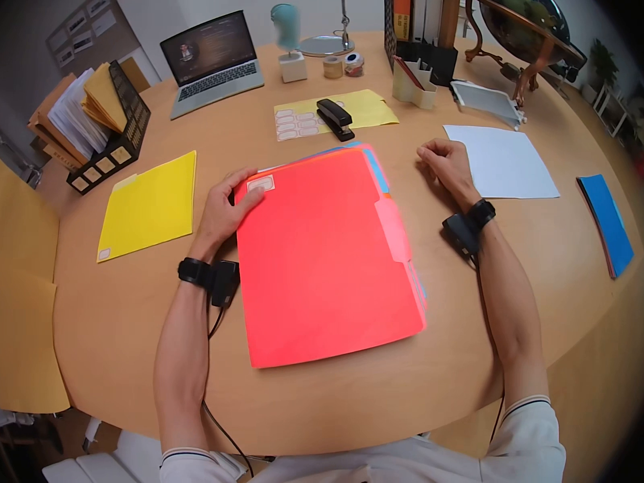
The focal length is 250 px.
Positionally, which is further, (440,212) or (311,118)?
(311,118)

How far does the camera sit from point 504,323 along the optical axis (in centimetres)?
27.5

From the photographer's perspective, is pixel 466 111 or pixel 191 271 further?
pixel 466 111

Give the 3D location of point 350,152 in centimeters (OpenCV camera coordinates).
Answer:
(5.0, -14.7, 39.4)

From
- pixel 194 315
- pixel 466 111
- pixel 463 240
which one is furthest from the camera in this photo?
pixel 466 111

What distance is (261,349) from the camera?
0.293 meters

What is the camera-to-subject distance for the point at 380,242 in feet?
1.105

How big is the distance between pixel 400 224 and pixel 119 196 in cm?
63.0

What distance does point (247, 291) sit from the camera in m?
0.323

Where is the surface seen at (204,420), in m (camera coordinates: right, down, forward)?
(-0.174, 0.282, 0.281)

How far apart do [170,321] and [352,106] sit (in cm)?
55.7

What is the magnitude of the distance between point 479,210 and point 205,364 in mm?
480

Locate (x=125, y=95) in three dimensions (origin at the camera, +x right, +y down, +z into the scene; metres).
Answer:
(-0.560, -0.430, 0.455)

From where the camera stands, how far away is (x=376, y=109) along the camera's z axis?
504mm

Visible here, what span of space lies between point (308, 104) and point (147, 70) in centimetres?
209.8

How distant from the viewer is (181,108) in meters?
0.581

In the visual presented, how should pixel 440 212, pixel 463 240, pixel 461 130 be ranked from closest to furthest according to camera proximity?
pixel 463 240 → pixel 440 212 → pixel 461 130

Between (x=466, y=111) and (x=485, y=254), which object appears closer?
(x=485, y=254)

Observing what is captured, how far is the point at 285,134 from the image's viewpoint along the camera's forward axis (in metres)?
0.494

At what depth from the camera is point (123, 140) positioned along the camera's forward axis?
0.462 meters

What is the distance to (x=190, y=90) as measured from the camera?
0.621 m

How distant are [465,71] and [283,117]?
660 millimetres

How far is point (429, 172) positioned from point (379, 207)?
6.16 inches
